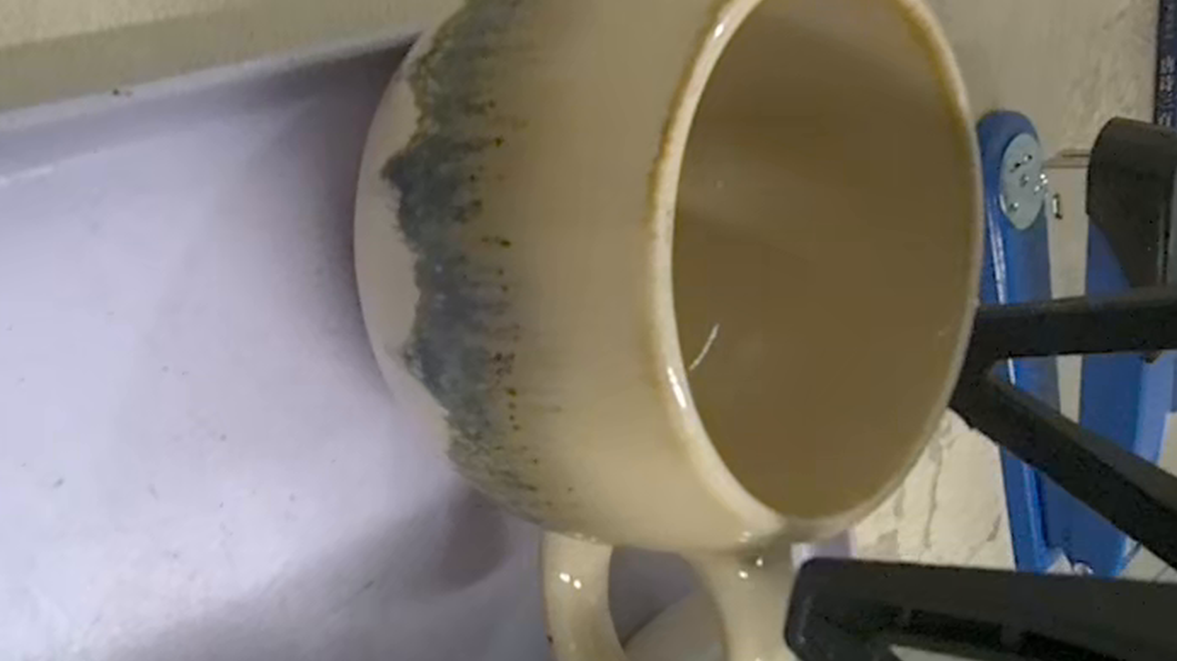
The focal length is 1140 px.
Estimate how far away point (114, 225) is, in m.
0.19
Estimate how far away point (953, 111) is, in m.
0.19
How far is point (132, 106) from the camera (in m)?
0.19
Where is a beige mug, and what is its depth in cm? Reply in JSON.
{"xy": [581, 237], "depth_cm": 15.3}
